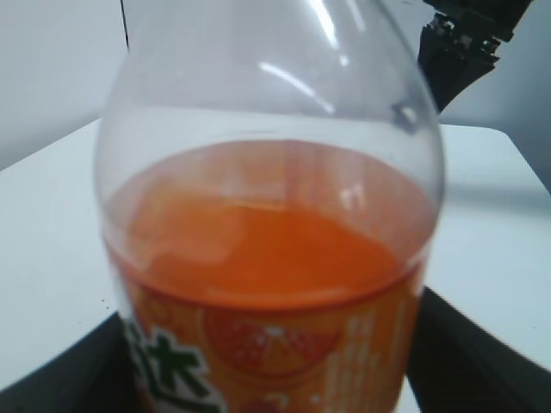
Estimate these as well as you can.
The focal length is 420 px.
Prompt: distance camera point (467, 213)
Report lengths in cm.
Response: 37.1 cm

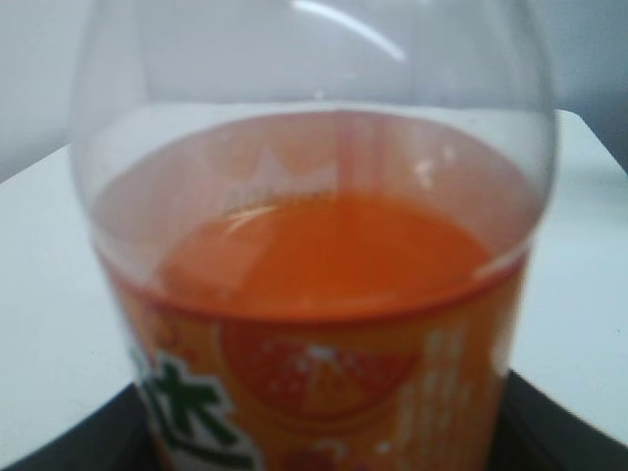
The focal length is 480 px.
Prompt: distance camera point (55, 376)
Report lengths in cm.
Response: 23.2 cm

